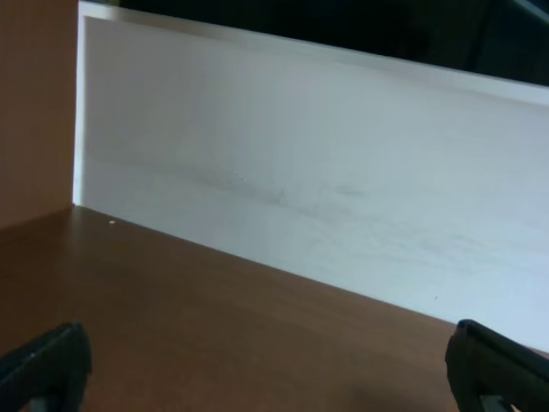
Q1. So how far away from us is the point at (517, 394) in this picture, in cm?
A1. The point at (517, 394) sits about 6.9 cm away.

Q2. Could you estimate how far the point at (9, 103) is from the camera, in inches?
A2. 22.9 in or so.

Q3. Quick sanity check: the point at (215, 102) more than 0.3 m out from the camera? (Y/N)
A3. Y

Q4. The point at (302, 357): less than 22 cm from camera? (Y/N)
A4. N

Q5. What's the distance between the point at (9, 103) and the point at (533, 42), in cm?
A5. About 80.5 cm, straight-line.

